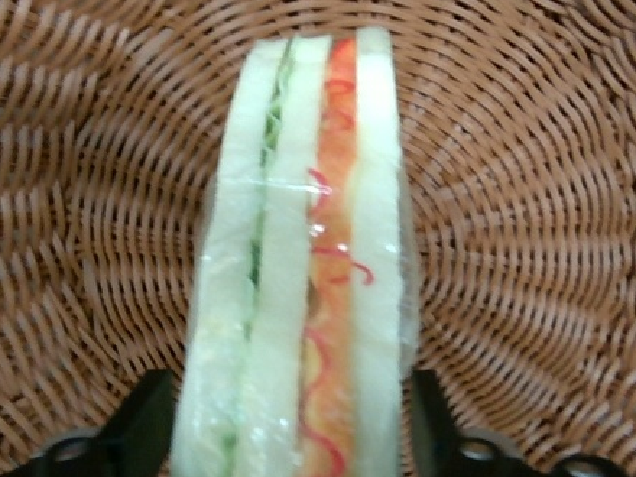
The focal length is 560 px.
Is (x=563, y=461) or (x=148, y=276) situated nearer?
(x=563, y=461)

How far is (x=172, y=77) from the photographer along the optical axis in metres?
0.204

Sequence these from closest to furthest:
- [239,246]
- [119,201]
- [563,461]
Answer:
[563,461] < [239,246] < [119,201]

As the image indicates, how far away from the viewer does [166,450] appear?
0.153 meters

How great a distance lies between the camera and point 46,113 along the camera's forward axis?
0.199m

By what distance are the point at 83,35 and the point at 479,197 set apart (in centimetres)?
14.9

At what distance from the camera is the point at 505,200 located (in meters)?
0.204

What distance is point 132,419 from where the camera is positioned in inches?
5.14

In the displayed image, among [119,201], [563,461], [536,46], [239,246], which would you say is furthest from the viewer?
[119,201]

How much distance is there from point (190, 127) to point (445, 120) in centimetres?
9.2

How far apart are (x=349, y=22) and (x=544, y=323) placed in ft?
0.444

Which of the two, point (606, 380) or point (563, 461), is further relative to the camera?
point (606, 380)

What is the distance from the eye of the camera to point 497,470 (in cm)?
10.7

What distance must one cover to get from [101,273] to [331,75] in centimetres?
12.2

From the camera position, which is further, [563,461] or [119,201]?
[119,201]

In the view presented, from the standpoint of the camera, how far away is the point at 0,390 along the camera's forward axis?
0.202 meters

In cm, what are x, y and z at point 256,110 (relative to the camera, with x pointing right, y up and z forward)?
(-1.8, 3.8, 16.4)

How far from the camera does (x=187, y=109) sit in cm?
20.3

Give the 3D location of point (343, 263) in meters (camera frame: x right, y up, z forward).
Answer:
(0.006, -0.006, 0.137)

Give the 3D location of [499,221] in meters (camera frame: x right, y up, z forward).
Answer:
(0.068, 0.006, 0.207)

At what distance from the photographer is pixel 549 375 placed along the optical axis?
224mm

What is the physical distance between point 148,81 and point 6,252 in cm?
7.9
